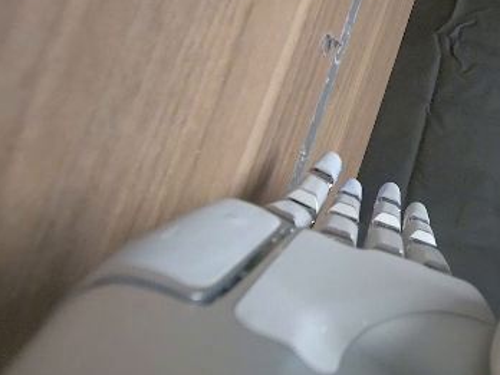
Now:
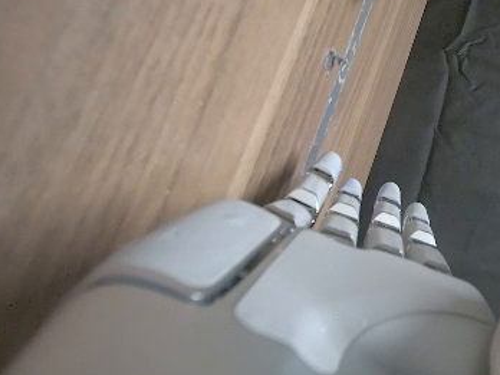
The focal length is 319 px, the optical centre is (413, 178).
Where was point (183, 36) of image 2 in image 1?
[210, 23]
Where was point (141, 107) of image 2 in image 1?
[180, 80]
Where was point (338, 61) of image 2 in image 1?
[334, 43]
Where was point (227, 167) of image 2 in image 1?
[242, 135]
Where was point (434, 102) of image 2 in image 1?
[427, 84]
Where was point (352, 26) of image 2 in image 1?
[347, 11]
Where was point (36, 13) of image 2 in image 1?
[117, 8]
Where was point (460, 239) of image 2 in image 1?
[451, 216]
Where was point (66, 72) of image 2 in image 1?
[133, 51]
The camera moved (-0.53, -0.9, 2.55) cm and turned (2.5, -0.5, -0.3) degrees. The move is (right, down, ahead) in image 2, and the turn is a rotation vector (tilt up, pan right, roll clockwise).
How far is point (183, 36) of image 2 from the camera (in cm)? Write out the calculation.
Same point in image 1: (210, 23)
Lens distortion: small, but non-square pixels can throw off triangulation
Depth ≈ 9.3 cm
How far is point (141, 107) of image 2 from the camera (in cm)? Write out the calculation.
Same point in image 1: (180, 80)
Lens distortion: small, but non-square pixels can throw off triangulation
Depth ≈ 8.7 cm
